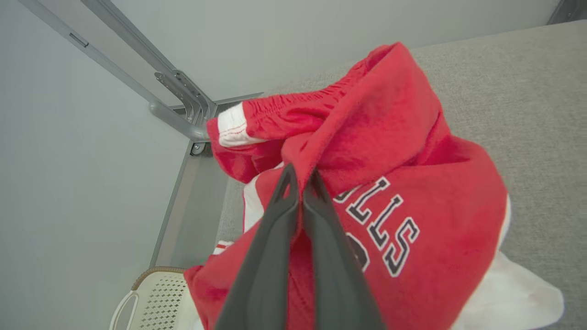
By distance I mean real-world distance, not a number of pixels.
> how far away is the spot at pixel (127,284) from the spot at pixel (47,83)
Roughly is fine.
42 cm
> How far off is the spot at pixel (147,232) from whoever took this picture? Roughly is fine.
51 cm
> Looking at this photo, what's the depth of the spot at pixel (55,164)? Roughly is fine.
36 cm
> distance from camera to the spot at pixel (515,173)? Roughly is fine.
15 cm
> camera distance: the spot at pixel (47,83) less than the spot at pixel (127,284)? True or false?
True
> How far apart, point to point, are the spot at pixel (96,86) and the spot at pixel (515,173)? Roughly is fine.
64 cm
